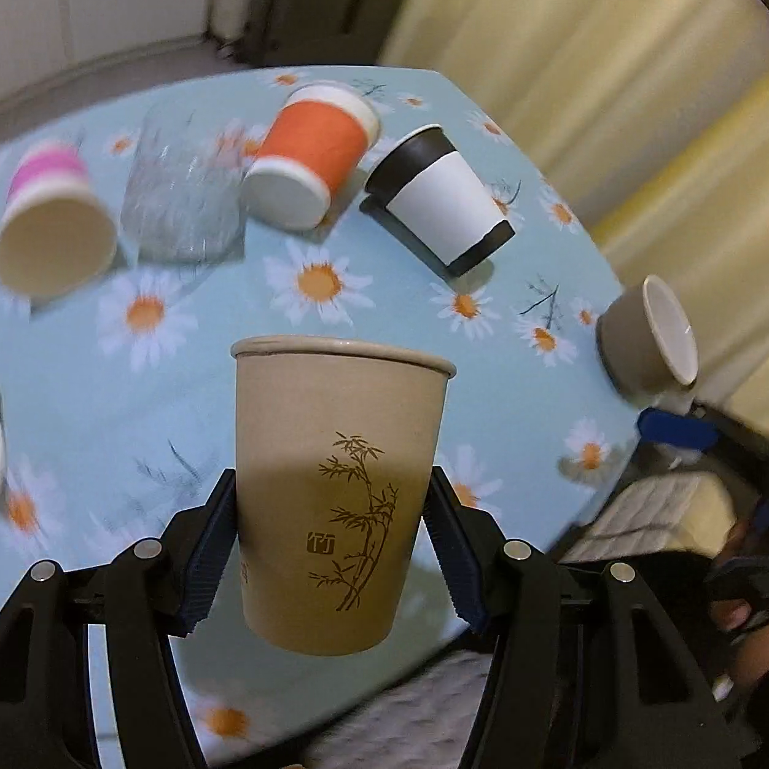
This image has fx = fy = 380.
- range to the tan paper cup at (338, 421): 8.6 centimeters
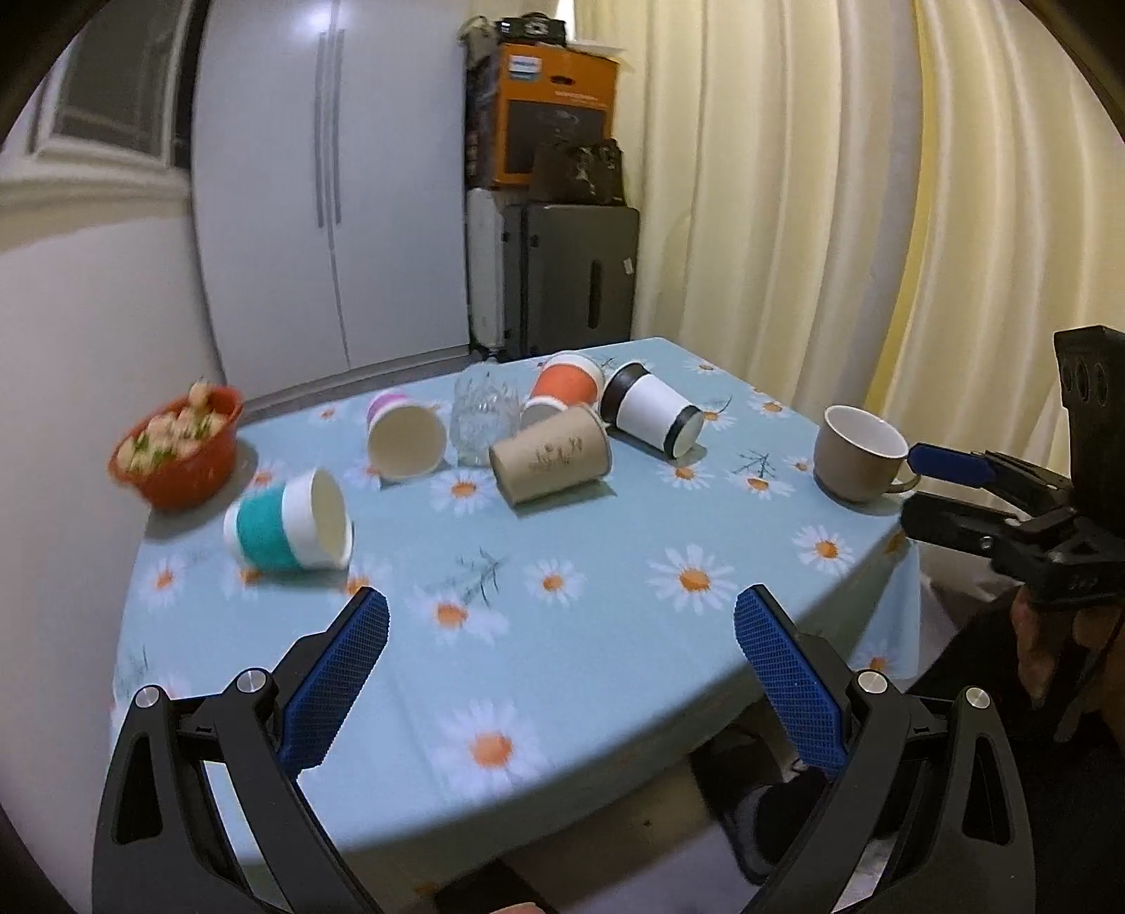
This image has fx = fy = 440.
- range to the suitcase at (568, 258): 120.1 centimeters
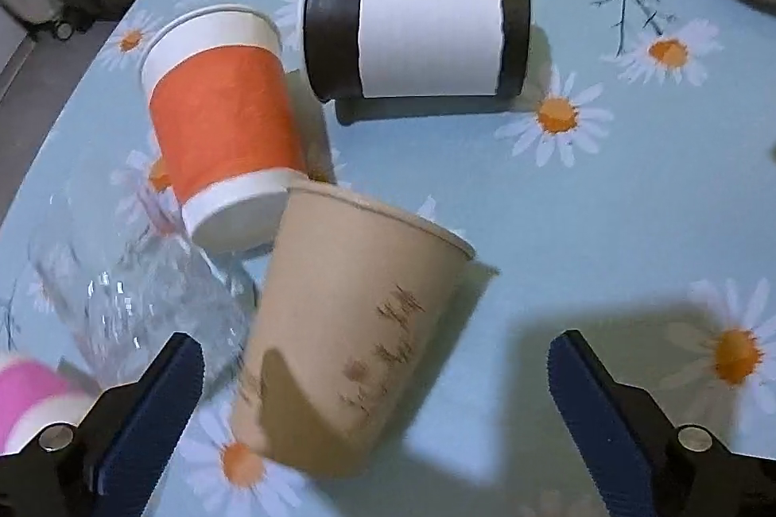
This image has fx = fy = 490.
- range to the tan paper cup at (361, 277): 14.1 centimeters
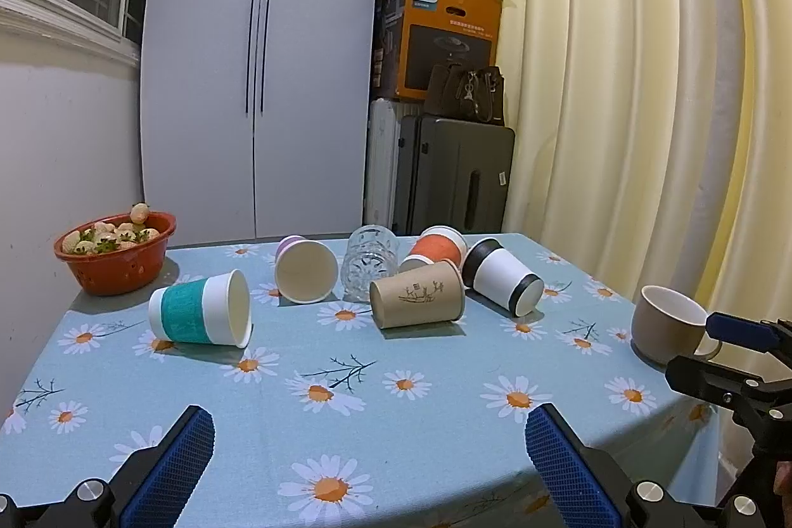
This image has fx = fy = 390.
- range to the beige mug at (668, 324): 34.2 centimeters
